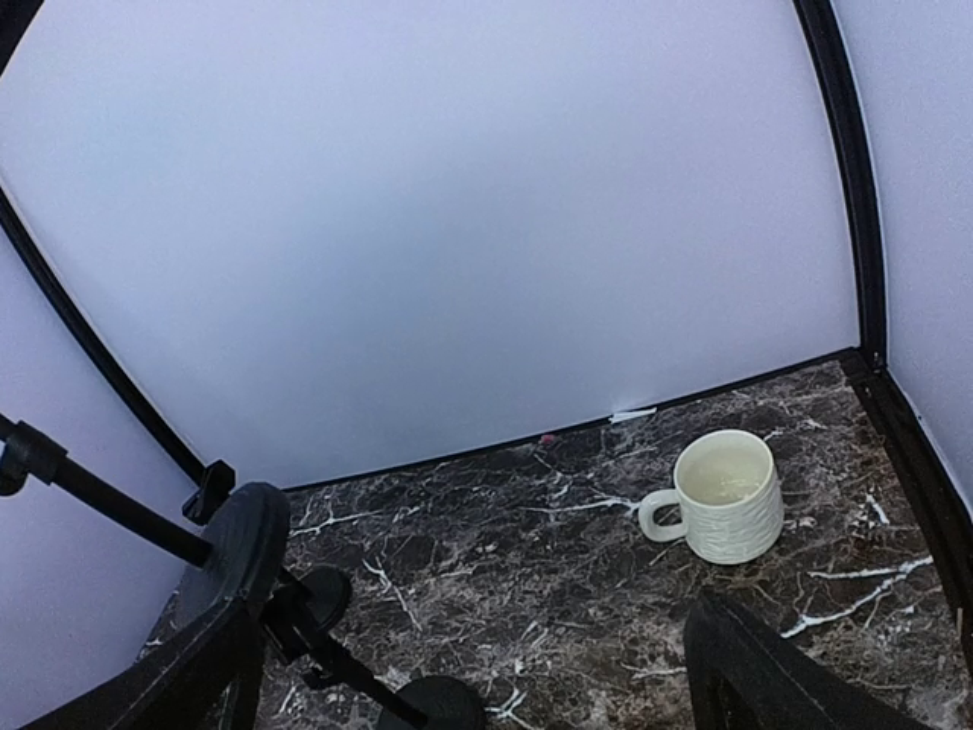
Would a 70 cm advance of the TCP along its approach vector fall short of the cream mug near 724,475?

no

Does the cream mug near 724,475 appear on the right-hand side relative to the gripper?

yes

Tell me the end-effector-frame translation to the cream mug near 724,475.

right 23.6 cm, then down 19.7 cm, then forward 29.6 cm

